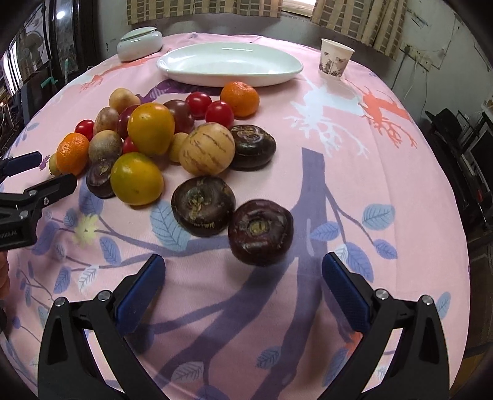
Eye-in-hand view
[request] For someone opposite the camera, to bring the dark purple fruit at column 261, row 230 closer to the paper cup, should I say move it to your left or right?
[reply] left
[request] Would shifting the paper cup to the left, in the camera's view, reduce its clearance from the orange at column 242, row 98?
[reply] yes
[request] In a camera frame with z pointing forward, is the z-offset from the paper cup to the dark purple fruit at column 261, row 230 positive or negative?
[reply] negative
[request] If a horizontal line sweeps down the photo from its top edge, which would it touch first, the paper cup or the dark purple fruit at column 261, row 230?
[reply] the paper cup
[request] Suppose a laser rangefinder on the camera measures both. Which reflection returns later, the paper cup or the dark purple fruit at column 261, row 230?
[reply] the paper cup
